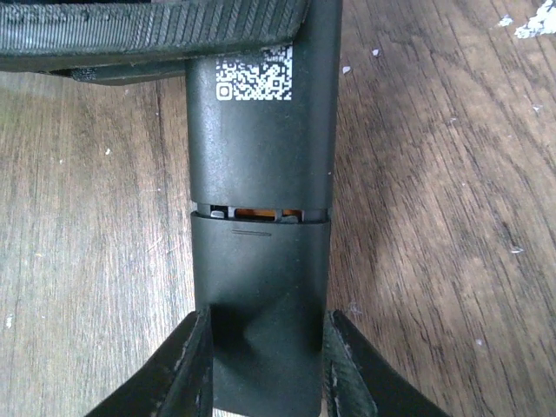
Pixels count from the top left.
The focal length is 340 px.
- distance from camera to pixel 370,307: 0.108m.
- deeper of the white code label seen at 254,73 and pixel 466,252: Pixel 466,252.
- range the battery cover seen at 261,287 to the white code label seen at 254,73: 0.053m.
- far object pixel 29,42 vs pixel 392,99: Pixel 392,99.
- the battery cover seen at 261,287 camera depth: 0.089m.
